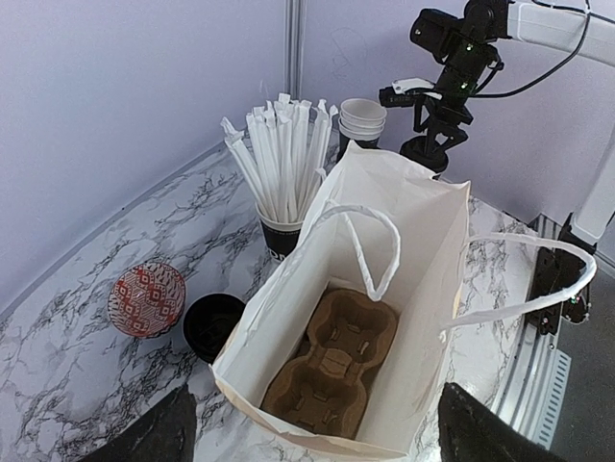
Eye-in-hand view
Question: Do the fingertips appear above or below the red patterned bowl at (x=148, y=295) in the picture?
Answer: below

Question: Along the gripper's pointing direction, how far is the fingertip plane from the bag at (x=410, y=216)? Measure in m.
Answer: 0.217

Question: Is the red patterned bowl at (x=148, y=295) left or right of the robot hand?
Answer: left

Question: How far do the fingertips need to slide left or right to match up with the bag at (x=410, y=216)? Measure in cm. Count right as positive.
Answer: 9.0

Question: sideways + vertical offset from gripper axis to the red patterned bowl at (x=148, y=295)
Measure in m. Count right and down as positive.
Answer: (-0.250, 0.176)

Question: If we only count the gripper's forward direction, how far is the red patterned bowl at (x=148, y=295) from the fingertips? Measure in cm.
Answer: 30.0

